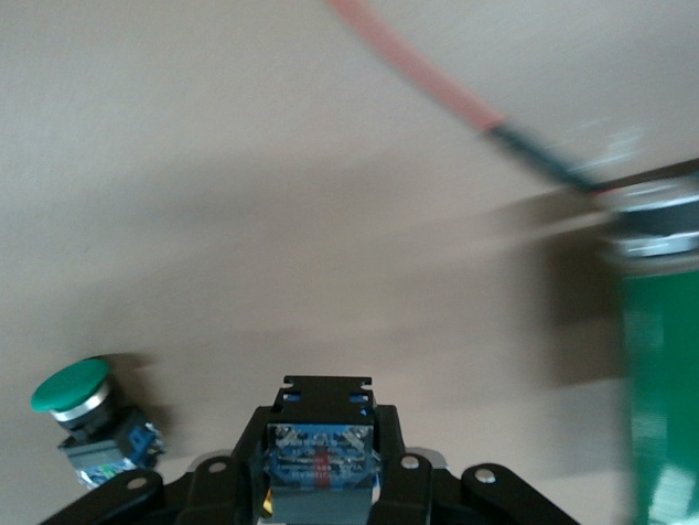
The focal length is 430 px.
distance camera the green-capped button seen at (85,413)
A) 42.4 cm
B) 23.1 cm
B
Which is further off, pixel (182,46) or pixel (1,389)?
A) pixel (182,46)
B) pixel (1,389)
B
Distance of pixel (46,110) from the lens?
A) 10.5 cm
B) 20.2 cm
C) 5.5 cm
B
Give me the range from the camera to pixel (617,494).
A) 17.3 cm
B) 27.3 cm
B
What's the as-the-crow-flies distance from the green-capped button seen at (85,413) to pixel (182,46)?
A) 5.9 cm
B) 10.7 cm
C) 19.5 cm
D) 3.2 cm
C
Could you work out the distance between pixel (451,458) and pixel (645,194)?
A) 36.1 cm
B) 10.2 cm
C) 19.2 cm
D) 67.8 cm
C
